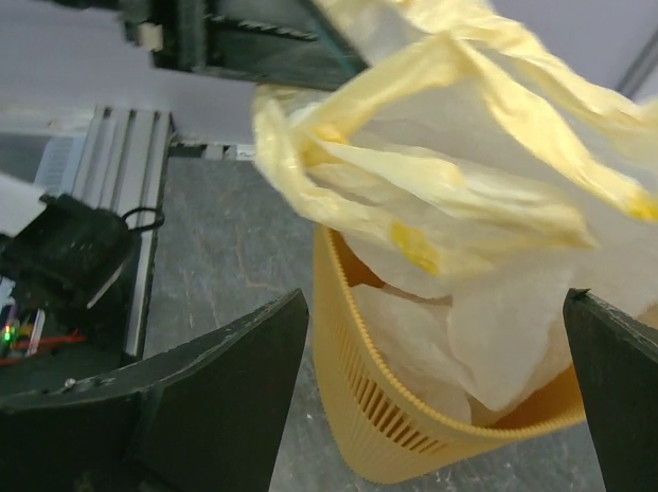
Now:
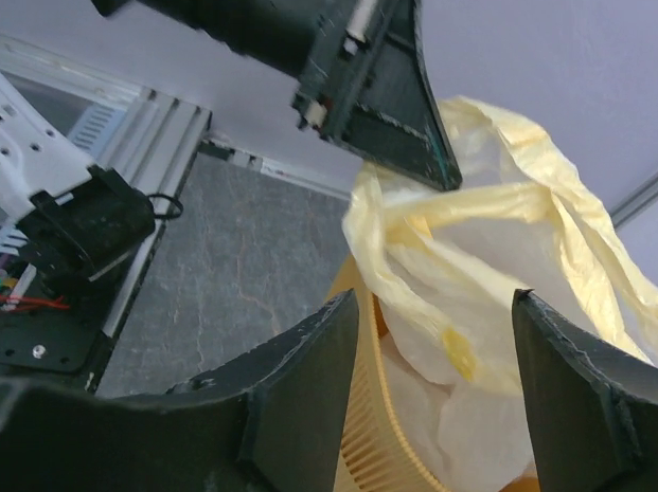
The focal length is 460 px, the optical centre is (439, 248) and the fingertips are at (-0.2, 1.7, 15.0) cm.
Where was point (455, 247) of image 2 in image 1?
[391, 147]
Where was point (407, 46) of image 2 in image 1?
out of view
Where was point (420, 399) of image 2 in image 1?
[424, 319]
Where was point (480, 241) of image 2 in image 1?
[426, 131]
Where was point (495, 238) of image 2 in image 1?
[437, 122]
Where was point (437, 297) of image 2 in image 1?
[375, 203]
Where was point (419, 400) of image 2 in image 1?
[424, 320]
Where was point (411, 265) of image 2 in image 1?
[339, 180]
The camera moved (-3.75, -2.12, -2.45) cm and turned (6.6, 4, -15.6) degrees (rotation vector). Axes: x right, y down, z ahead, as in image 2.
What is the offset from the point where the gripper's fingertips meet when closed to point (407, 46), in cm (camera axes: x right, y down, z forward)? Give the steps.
Same point in image 1: out of view, so can't triangulate
Estimated depth ≈ 23.2 cm
Right of the camera = (x - centre x) · depth / focal length = (407 - 439) · 23.2 / 460 = -1.6 cm
Down from the camera = (y - centre y) · depth / focal length = (46 - 248) · 23.2 / 460 = -10.2 cm
From the fingertips = (right, down, depth) - fingertips = (-1.6, -10.2, 23.2) - (-0.2, 1.7, 15.0) = (-1.4, -11.9, 8.2) cm
Would the fingertips close on that exact spot? no
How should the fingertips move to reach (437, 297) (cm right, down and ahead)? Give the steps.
Same point in image 1: (375, 203)
Lens distortion: small
Corrected for the turn = (375, 203) rotated by (-6.6, -4, 15.6) degrees = (350, 235)
Disparity in x = 350 - 437 = -87 px
Pixels from centre = 350 - 439 = -89 px
Depth = (focal length · move right - pixels from centre · move ahead) / disparity = (460 · (-3.75) - (-89) · (-2.45)) / (-87) = (-1725 - 218.05) / (-87) = -1943.05 / (-87) = 22.3 cm
Right of the camera = (x - centre x) · depth / focal length = (437 - 439) · 22.3 / 460 = -0.1 cm
Down from the camera = (y - centre y) · depth / focal length = (297 - 248) · 22.3 / 460 = 2.4 cm
From the fingertips = (right, down, depth) - fingertips = (-0.1, 2.4, 22.3) - (-0.2, 1.7, 15.0) = (0.1, 0.7, 7.3) cm
Would the fingertips close on that exact spot? no
